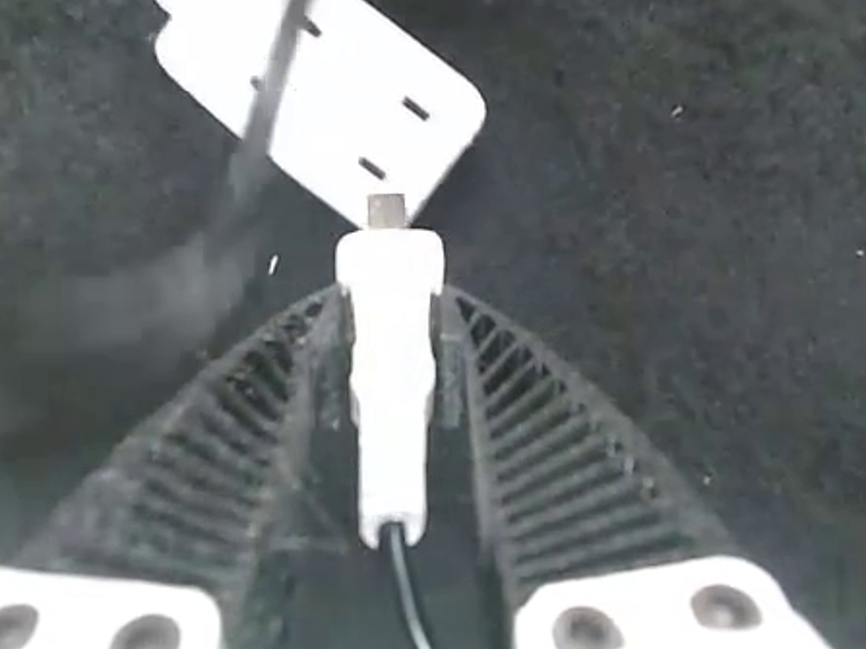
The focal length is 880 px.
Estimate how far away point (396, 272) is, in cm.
12.8
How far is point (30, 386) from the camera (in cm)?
16.1
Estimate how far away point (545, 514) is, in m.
0.087
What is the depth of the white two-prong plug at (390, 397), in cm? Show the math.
True span: about 4.1 cm
Endpoints: (390, 229), (390, 522)
Span in pixels = 522 - 229 = 293 px
Distance from the camera = focal length * true span / span in pixels = 880 * 4.1 / 293 = 12.3 cm
